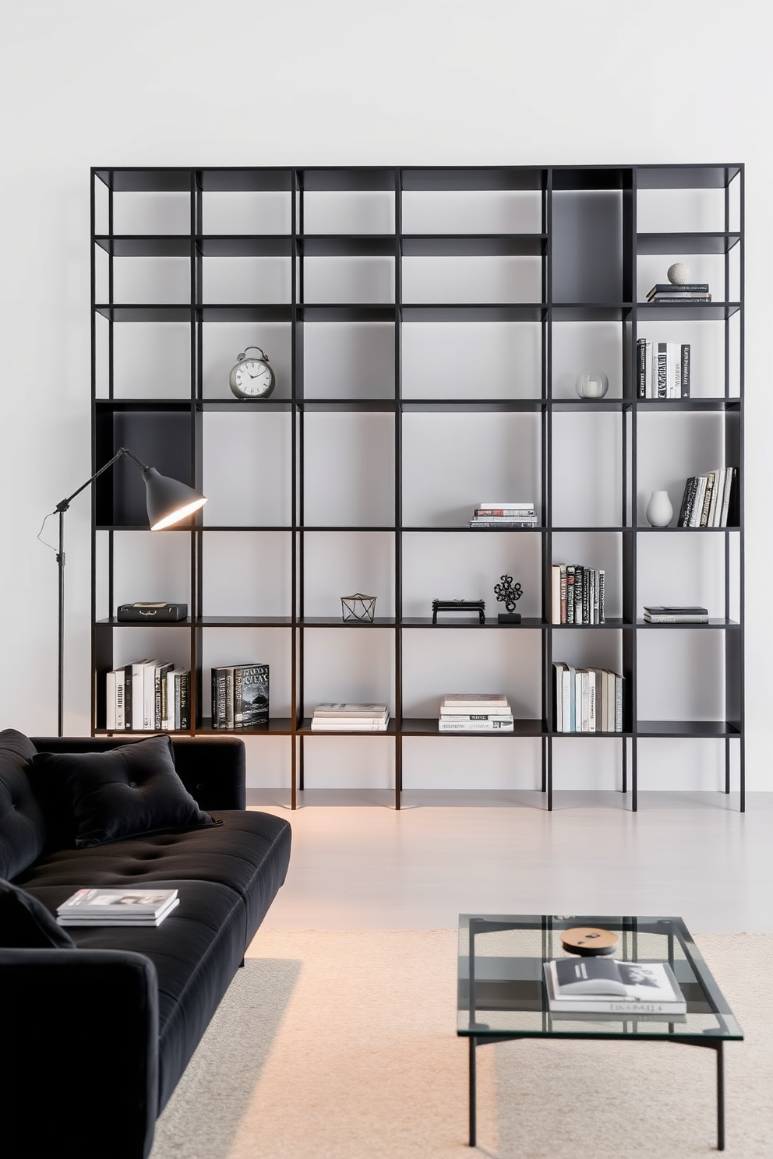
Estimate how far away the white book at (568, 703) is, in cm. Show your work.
Edge pixels: (568, 666), (568, 732)
Real span: about 29.2 cm
Apparent span = 732 - 666 = 66 px
Focal length: about 1010 px
Depth = focal length * real span / apparent span = 1010 * 29.2 / 66 = 446.8 cm
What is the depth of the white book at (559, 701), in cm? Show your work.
Edge pixels: (559, 662), (559, 732)
Real span: about 31.3 cm
Apparent span = 732 - 662 = 70 px
Depth = focal length * real span / apparent span = 1010 * 31.3 / 70 = 451.6 cm
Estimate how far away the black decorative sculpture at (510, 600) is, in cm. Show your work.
Edge pixels: (508, 575), (507, 624)
Real span: about 22.8 cm
Apparent span = sqrt((508 - 507)^2 + (624 - 575)^2) = 49 px
Depth = focal length * real span / apparent span = 1010 * 22.8 / 49 = 470.0 cm
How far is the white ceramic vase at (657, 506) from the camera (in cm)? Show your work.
Edge pixels: (659, 490), (659, 528)
Real span: about 16.9 cm
Apparent span = 528 - 490 = 38 px
Depth = focal length * real span / apparent span = 1010 * 16.9 / 38 = 449.2 cm
